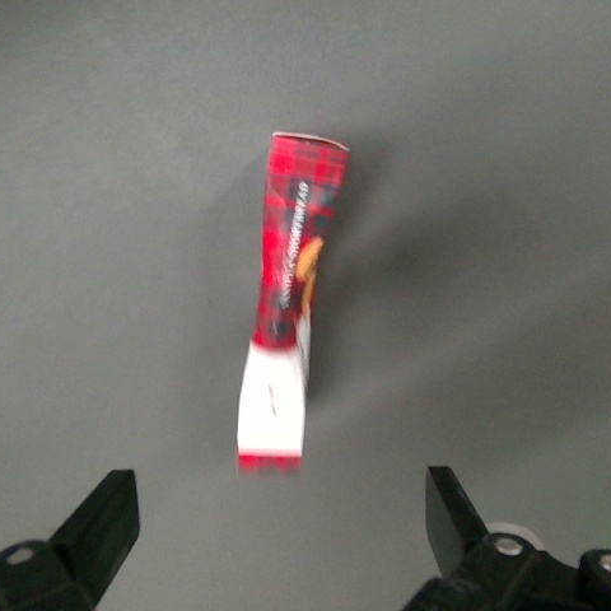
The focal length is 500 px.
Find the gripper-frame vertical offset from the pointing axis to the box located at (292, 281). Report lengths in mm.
49 mm up

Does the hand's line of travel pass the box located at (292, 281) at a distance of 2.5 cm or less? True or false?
False

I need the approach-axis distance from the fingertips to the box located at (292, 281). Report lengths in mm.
Roughly 124 mm

